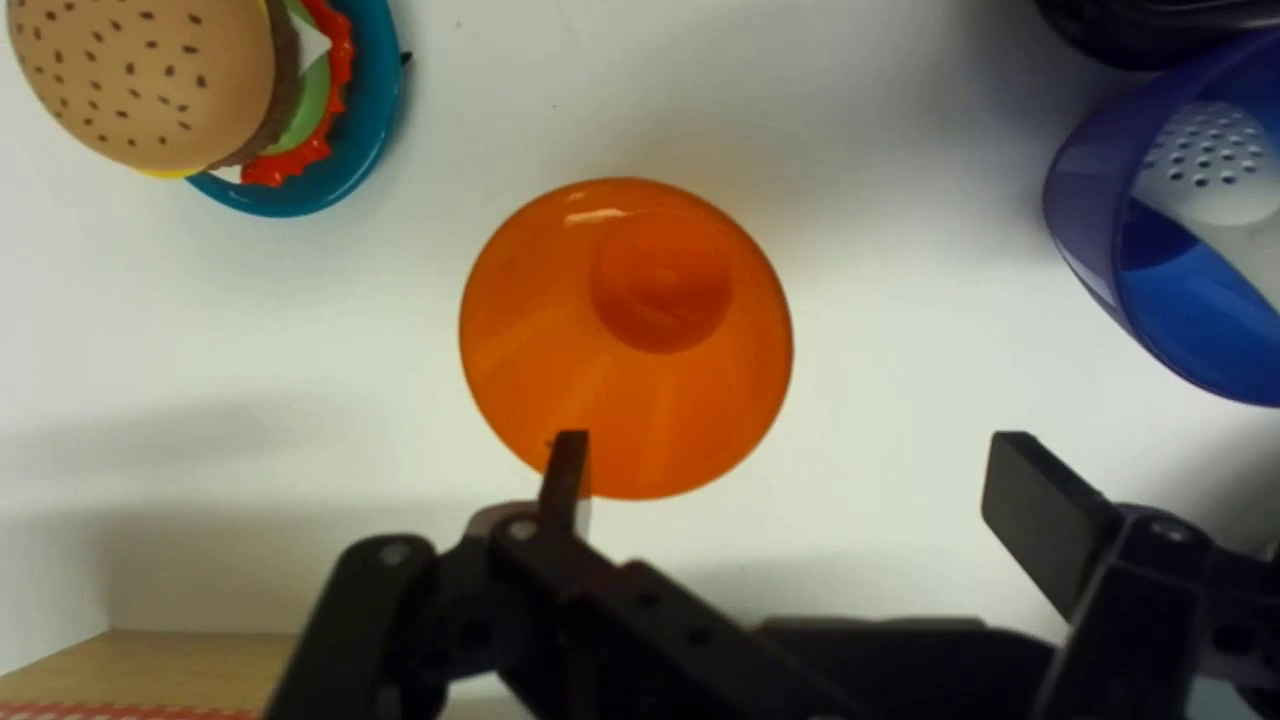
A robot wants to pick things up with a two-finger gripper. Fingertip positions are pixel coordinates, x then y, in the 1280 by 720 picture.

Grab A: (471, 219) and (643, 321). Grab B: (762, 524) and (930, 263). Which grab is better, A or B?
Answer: A

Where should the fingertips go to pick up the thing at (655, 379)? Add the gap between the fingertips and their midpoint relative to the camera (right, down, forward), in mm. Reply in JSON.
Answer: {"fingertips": [[597, 418], [747, 184]], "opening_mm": 87, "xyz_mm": [7, -16, 224]}

